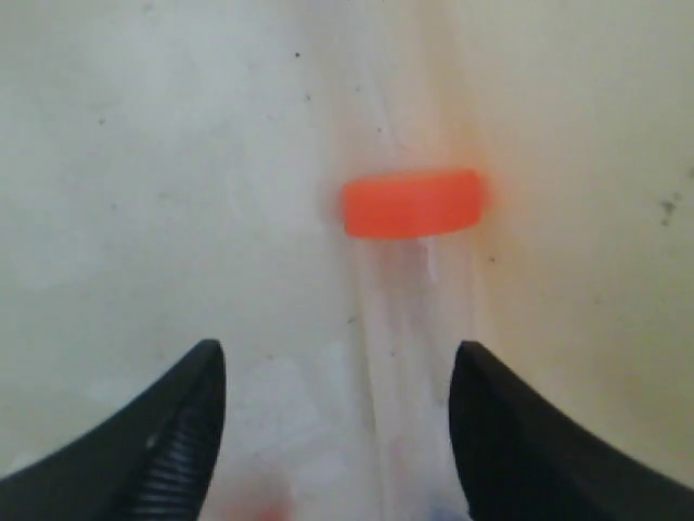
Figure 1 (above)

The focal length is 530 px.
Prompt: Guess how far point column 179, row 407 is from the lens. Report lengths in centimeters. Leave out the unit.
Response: 8.7

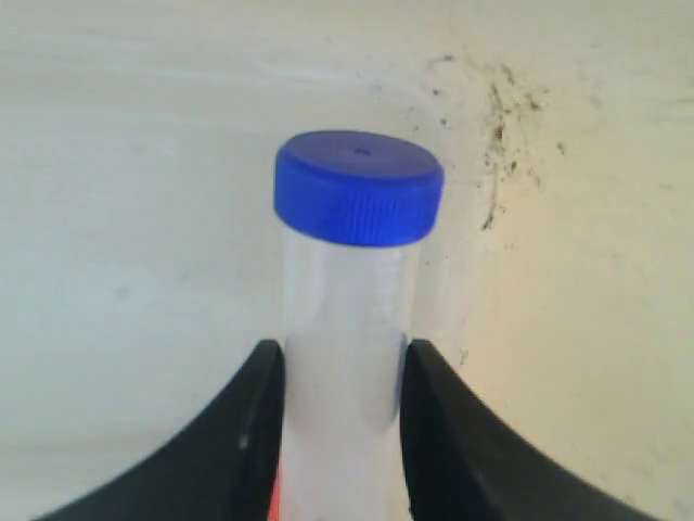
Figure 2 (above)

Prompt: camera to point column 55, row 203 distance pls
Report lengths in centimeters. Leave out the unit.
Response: 14.6

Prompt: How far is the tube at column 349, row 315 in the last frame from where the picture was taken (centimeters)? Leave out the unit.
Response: 9.9

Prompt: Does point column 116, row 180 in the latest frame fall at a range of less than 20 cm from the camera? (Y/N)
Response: Y

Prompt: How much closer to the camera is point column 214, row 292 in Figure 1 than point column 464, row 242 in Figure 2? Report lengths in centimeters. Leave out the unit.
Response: 2.6

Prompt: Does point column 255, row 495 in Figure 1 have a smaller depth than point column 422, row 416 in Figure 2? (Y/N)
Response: N

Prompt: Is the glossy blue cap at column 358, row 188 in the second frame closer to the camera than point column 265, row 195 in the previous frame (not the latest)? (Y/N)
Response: Y

